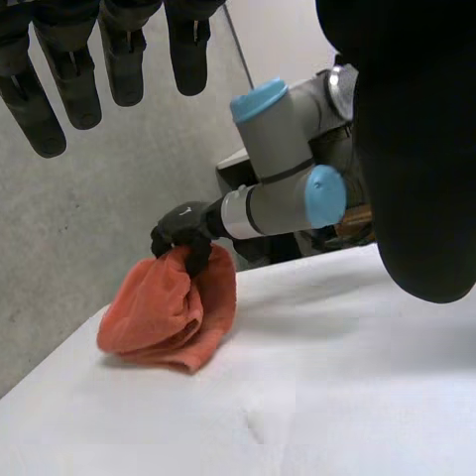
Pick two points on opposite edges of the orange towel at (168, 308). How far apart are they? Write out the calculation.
Physical size ≈ 17.8 cm
Edge pixels: (159, 365), (178, 247)
Size in pixels = √((178 - 159)² + (365 - 247)²) = 120 px
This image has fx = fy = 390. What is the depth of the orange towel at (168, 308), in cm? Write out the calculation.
Depth = focal length × physical size / size in pixels = 390 × 17.8 / 120 = 57.9 cm
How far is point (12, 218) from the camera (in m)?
0.791
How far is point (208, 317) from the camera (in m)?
0.583
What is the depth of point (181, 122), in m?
1.579
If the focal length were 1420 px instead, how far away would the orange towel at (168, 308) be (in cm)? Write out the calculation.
Depth = focal length × physical size / size in pixels = 1420 × 17.8 / 120 = 210.6 cm
